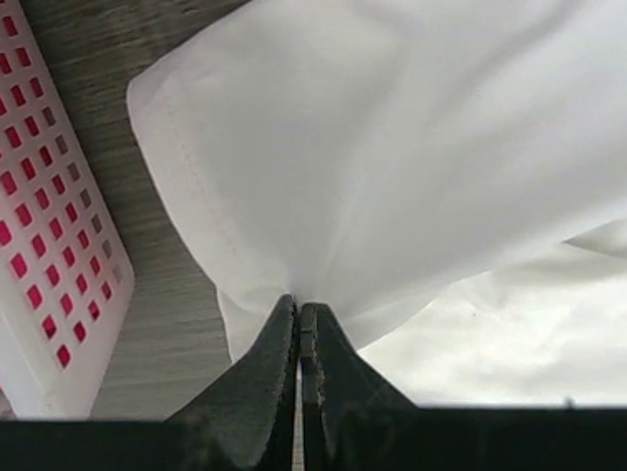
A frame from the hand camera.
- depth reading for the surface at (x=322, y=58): 202 millimeters
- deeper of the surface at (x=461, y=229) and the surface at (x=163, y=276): The surface at (x=163, y=276)
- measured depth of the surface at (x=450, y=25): 191 millimeters
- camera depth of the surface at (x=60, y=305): 199 millimeters
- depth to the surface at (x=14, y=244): 182 millimeters
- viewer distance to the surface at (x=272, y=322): 126 millimeters
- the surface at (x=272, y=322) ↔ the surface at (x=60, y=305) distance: 100 millimeters
